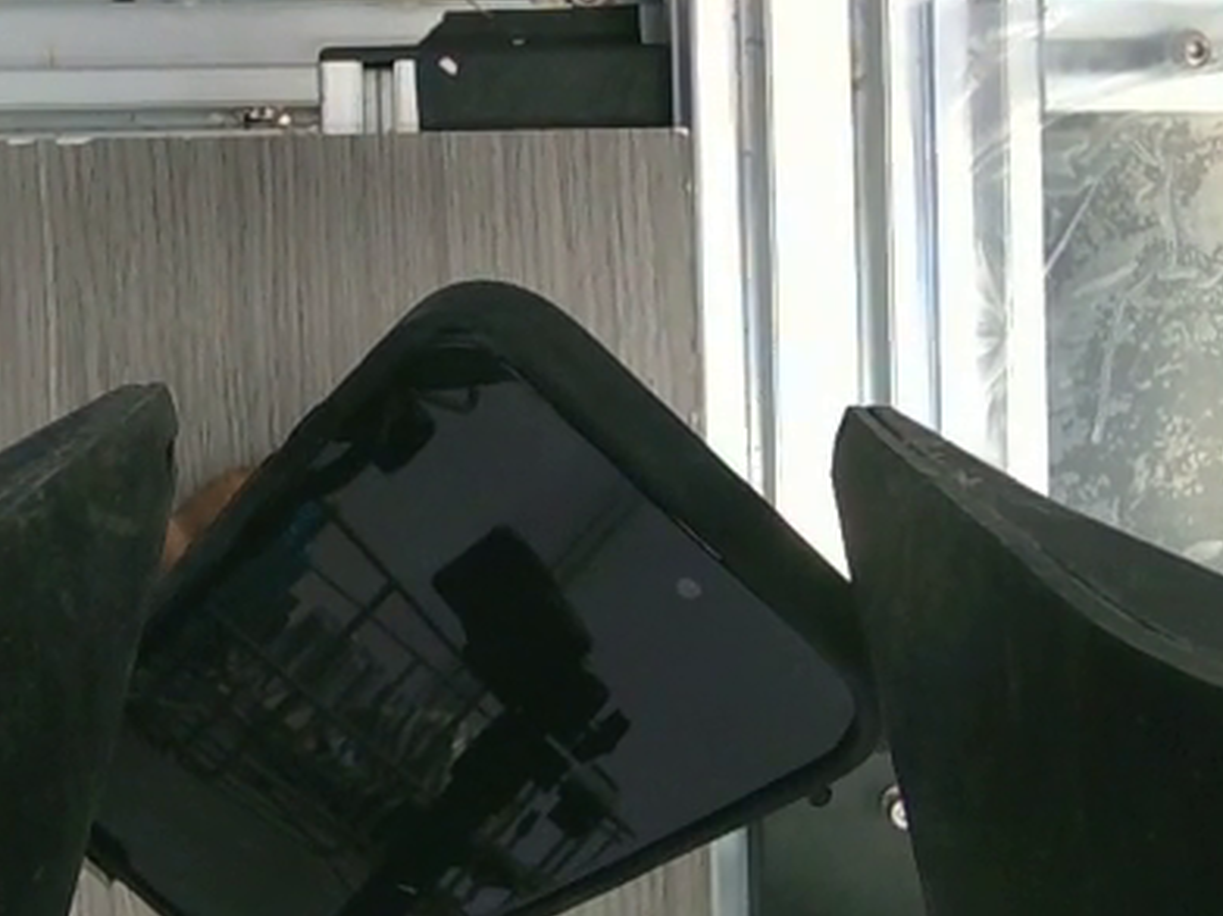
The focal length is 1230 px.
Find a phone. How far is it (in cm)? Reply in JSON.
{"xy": [492, 651], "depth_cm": 15.4}
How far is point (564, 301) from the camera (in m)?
0.295
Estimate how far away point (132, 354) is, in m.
0.286
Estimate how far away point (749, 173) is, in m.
0.301
